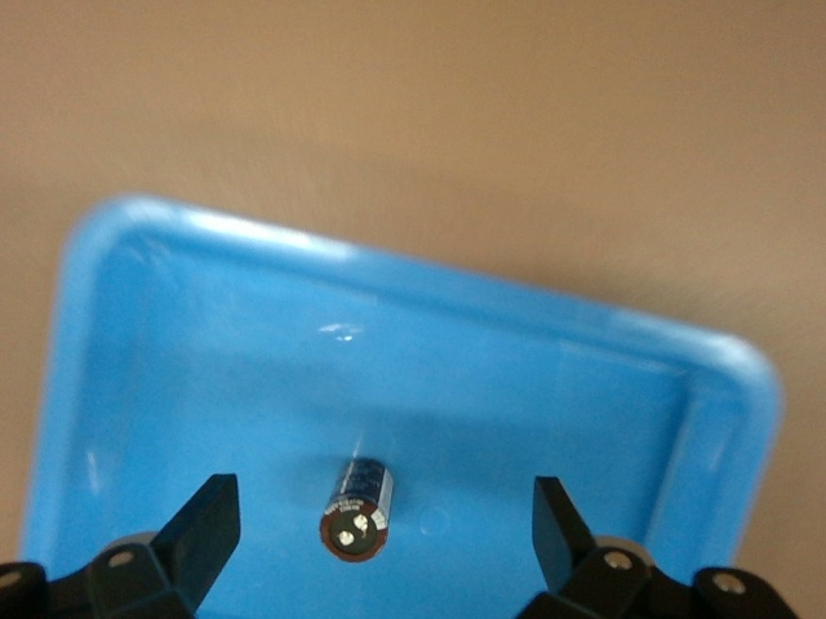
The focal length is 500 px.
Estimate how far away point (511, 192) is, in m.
0.232
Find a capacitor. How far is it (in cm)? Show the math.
Position in the image: (358, 512)
Edges: (331, 496), (388, 523)
Size in the image = √((388 - 331)² + (523 - 496)²) = 63 px
True size ≈ 2.6 cm
Depth = focal length × true size / size in the image = 500 × 2.6 / 63 = 20.6 cm
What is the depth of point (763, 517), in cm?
25.3
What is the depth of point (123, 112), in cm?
22.9
